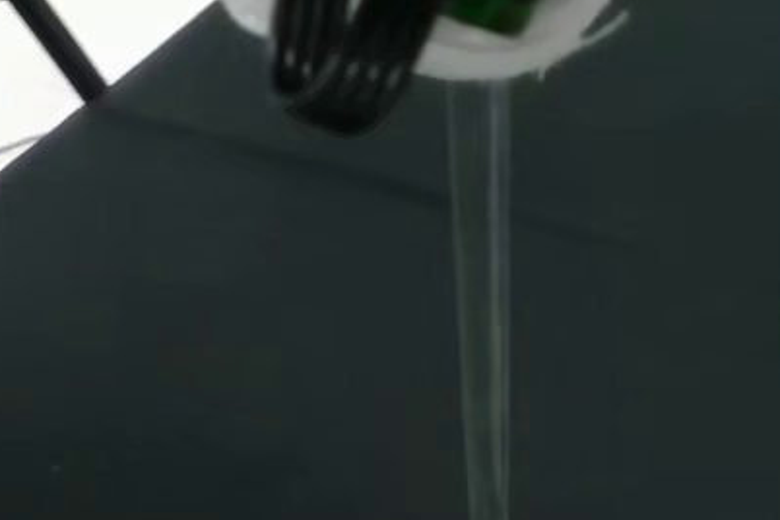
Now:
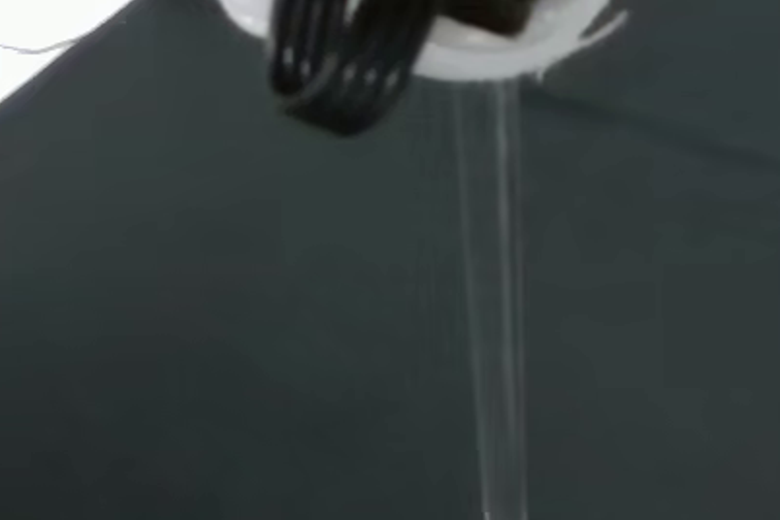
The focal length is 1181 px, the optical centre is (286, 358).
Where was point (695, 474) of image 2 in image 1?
[564, 503]
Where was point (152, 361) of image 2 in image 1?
[102, 428]
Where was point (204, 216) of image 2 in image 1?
[144, 302]
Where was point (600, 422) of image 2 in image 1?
[486, 463]
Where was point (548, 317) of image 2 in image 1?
[441, 378]
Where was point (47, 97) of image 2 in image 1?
[1, 203]
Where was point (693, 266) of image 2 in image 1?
[562, 333]
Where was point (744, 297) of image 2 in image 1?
[603, 357]
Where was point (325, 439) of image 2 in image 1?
[253, 487]
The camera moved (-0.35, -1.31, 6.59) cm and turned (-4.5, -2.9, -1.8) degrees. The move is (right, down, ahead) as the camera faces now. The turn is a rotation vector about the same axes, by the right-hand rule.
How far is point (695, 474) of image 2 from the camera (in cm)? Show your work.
Match in image 1: (564, 503)
Lens distortion: small
Corrected for the turn = (564, 503) rotated by (4.5, 2.9, 1.8) degrees = (622, 420)
Parallax in x = 622 − 695 = -73 px
Pixels from centre = 622 − 286 = 336 px
Depth = (focal length × move right − pixels from centre × move ahead) / parallax = (1181 × (-0.35) − 336 × 6.59) / (-73) = (-413.35 − 2214.24) / (-73) = -2627.59 / (-73) = 36.0 cm
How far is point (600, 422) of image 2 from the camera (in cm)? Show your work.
Match in image 1: (486, 463)
Lens distortion: small
Corrected for the turn = (486, 463) rotated by (4.5, 2.9, 1.8) degrees = (545, 378)
Parallax in x = 545 − 600 = -55 px
Pixels from centre = 545 − 286 = 259 px
Depth = (focal length × move right − pixels from centre × move ahead) / parallax = (1181 × (-0.35) − 259 × 6.59) / (-55) = (-413.35 − 1706.81) / (-55) = -2120.16 / (-55) = 38.5 cm
